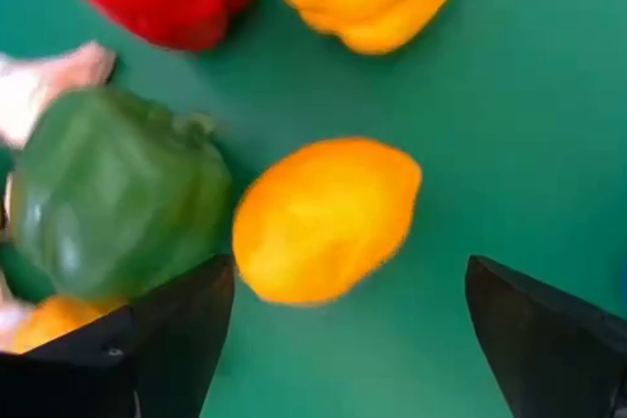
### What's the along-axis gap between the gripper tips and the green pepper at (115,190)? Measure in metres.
About 0.040 m, forward only.

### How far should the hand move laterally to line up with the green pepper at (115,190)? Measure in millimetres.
81 mm left or so.

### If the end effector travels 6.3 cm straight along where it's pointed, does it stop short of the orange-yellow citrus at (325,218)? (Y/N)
N

